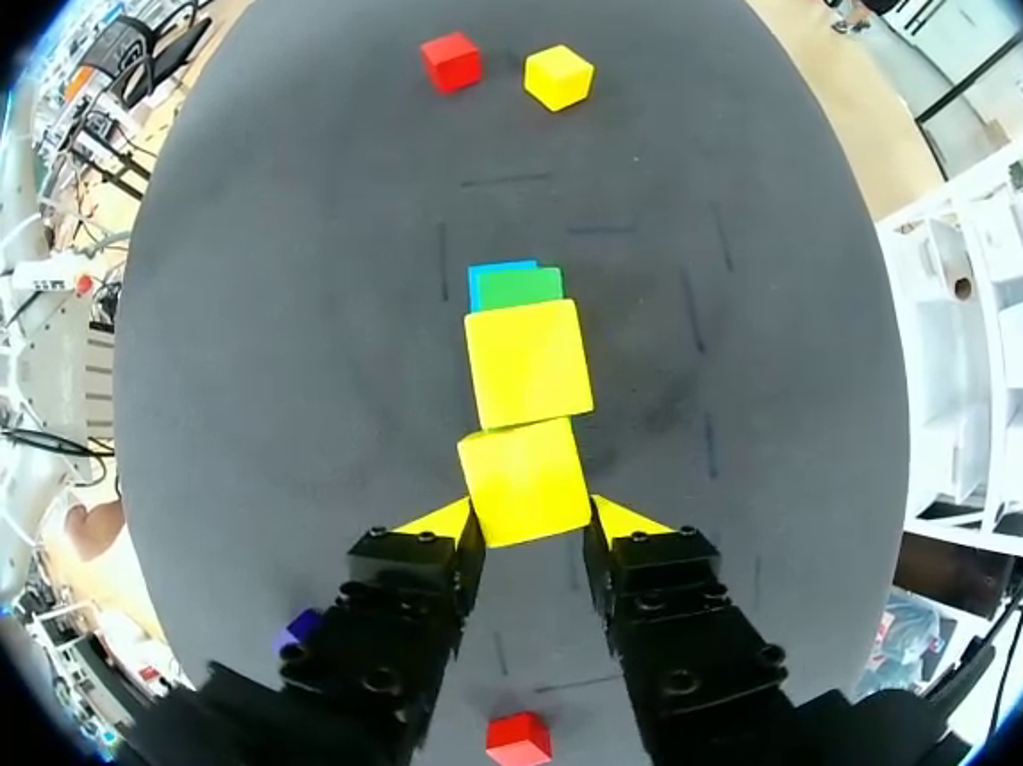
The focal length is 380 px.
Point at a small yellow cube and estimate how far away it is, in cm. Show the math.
Pixel: (525, 349)
Endpoints: (471, 373), (584, 354)
Apparent span = √((584 - 471)² + (373 - 354)²) = 115 px
Real span ≈ 3.0 cm
Distance = focal length · real span / apparent span = 380 · 3.0 / 115 = 9.9 cm
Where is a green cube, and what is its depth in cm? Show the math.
Pixel: (506, 288)
Endpoints: (480, 292), (561, 281)
Apparent span = √((561 - 480)² + (292 - 281)²) = 82 px
Real span ≈ 2.9 cm
Distance = focal length · real span / apparent span = 380 · 2.9 / 82 = 13.4 cm
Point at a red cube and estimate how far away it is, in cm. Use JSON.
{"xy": [450, 56], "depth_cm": 17.3}
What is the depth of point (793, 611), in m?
0.18
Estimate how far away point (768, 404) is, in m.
0.19
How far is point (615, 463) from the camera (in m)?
0.18
